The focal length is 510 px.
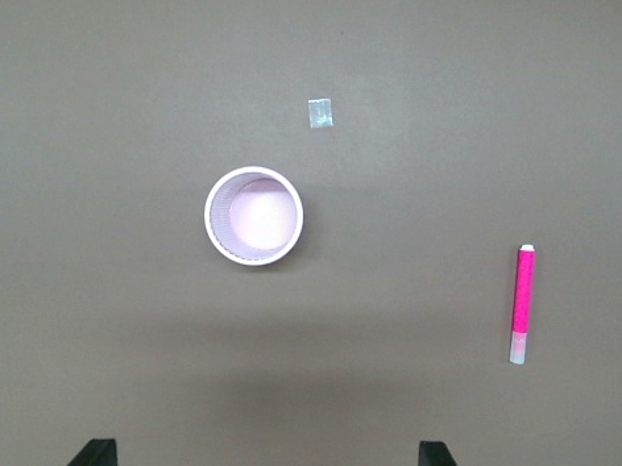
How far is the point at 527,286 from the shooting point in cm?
54.6

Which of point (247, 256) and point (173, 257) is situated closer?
point (247, 256)

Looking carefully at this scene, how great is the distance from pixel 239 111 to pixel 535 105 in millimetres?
309

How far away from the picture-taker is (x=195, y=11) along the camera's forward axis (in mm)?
536

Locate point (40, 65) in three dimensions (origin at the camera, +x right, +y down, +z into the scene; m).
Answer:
(-0.287, -0.178, 0.541)

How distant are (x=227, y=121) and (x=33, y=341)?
1.083ft

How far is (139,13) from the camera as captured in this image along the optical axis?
536 millimetres

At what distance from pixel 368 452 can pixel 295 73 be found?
0.424 m

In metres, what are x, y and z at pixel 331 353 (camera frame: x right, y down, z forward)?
(0.022, 0.134, 0.561)

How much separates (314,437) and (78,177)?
389 mm

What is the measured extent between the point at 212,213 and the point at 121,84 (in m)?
0.190

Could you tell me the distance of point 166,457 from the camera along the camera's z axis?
572 millimetres

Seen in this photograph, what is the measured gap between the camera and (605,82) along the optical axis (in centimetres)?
53.6

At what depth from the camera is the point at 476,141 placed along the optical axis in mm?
542

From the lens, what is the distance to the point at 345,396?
22.20 inches

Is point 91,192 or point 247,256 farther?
point 91,192

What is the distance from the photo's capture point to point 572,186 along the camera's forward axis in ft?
1.786

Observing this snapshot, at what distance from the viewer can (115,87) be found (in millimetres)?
542

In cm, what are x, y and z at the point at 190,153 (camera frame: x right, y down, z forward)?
(-12.9, -8.4, 54.6)

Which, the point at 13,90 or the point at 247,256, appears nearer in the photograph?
the point at 247,256
